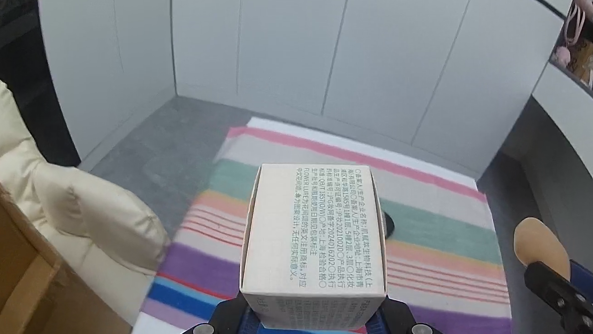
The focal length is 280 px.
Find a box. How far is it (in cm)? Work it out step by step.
Position in the image: (313, 253)
Edge pixels: (242, 246), (384, 248)
Size in pixels = √((384 − 242)² + (248 − 246)²) = 142 px
True size ≈ 4.6 cm
Depth = focal length × true size ÷ size in pixels = 280 × 4.6 ÷ 142 = 9.1 cm
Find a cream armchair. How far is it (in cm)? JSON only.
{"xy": [105, 233], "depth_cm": 34.1}
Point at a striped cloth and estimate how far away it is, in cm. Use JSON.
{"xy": [444, 262], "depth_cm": 42.5}
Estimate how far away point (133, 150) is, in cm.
111.4
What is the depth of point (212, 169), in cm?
48.5
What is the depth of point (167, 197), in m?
0.984
